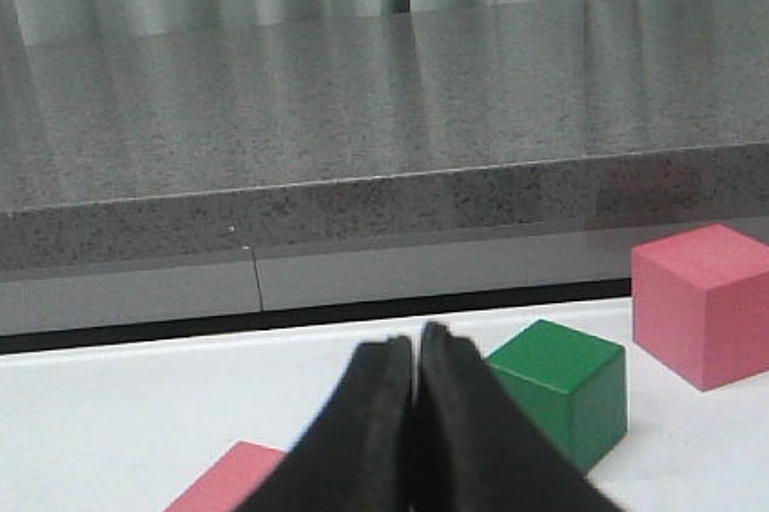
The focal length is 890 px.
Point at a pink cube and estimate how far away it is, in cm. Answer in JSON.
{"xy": [715, 293], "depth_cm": 44.2}
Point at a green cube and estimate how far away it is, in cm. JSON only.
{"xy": [563, 374], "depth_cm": 39.7}
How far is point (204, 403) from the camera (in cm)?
49.1
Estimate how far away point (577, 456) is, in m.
0.398
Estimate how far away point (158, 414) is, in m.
0.485
